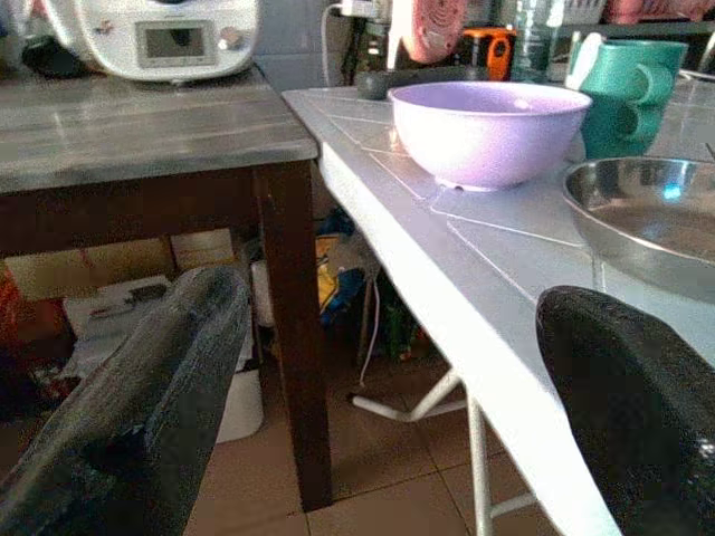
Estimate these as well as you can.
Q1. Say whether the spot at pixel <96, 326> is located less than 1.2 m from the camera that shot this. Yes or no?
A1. yes

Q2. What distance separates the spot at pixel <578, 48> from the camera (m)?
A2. Maybe 0.359 m.

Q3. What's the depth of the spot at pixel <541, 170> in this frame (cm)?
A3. The camera is 30.9 cm from the spot at pixel <541, 170>.

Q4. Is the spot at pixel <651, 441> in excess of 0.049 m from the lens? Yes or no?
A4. yes

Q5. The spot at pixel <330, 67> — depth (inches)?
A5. About 41.7 in.

